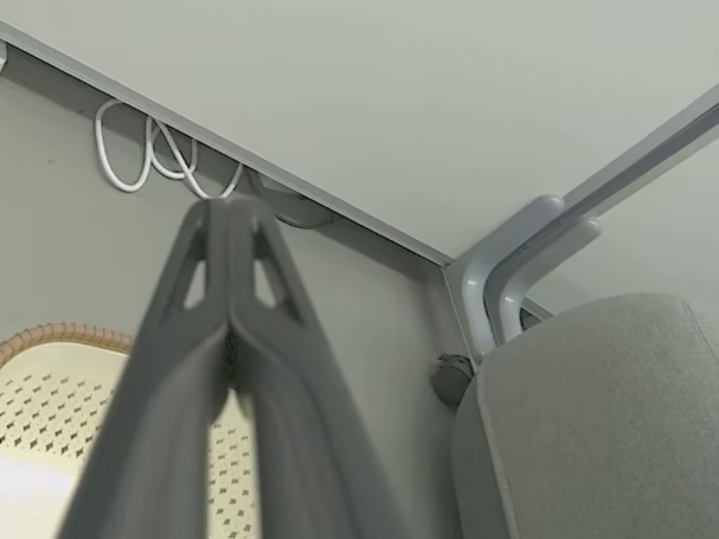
Q: I want to know how far the spot at pixel x=677, y=3 is from the camera.
A: 71.4 centimetres, roughly.
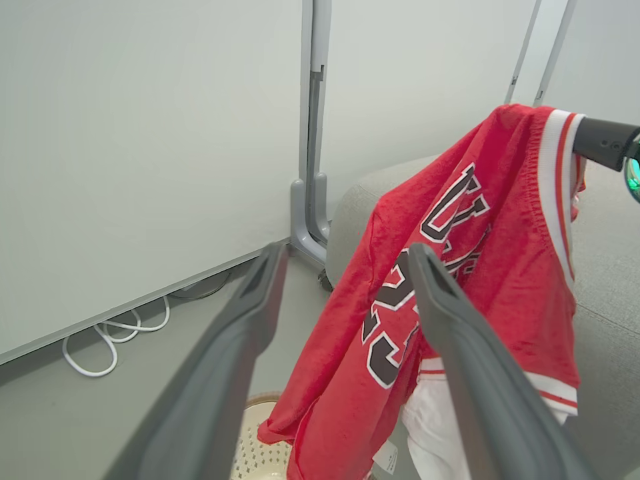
Q: I want to know how far the spot at pixel x=419, y=103 is from the camera.
A: 99.0 centimetres, roughly.
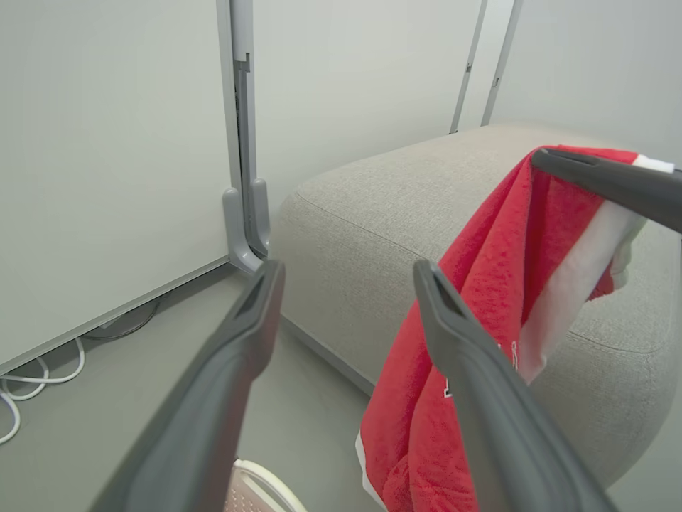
Q: I want to know how far the spot at pixel x=180, y=321 is from the camera.
A: 75.8 centimetres, roughly.
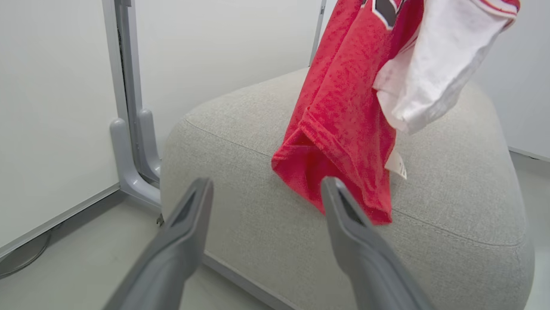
Q: I want to know how far the spot at pixel x=504, y=199 is from the camera.
A: 35.3 centimetres, roughly.
